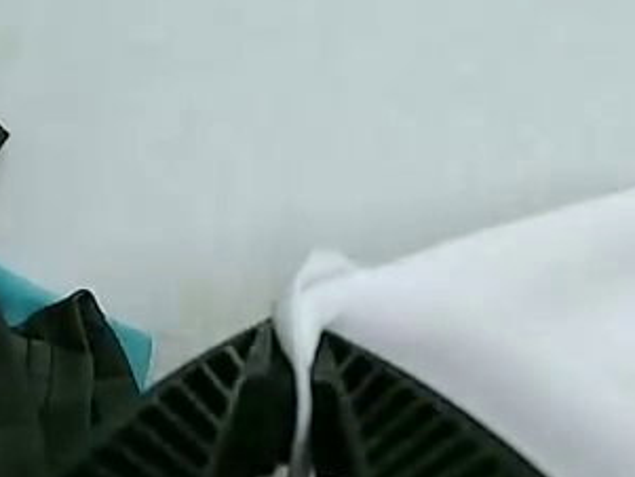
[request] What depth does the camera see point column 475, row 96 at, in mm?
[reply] 319 mm
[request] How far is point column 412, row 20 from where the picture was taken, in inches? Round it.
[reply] 13 in
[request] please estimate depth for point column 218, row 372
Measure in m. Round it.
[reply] 0.13 m
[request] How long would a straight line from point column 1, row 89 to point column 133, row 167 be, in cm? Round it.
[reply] 7 cm
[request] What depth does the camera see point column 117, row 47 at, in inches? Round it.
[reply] 14 in
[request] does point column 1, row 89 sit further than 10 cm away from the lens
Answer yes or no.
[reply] yes
